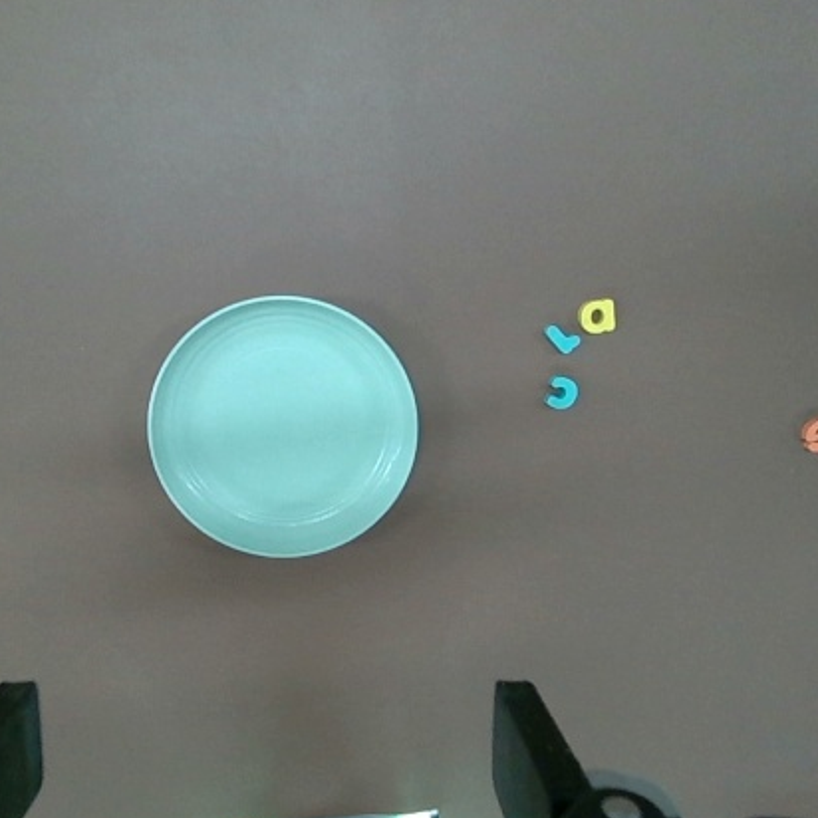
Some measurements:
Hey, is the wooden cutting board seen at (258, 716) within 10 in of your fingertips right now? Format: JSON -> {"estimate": null}
